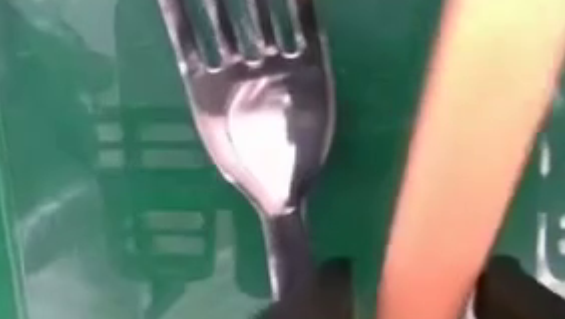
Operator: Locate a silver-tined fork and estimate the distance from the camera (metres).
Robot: (267,129), 0.09 metres
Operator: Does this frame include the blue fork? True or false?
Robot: False.
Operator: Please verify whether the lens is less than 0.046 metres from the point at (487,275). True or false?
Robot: False.
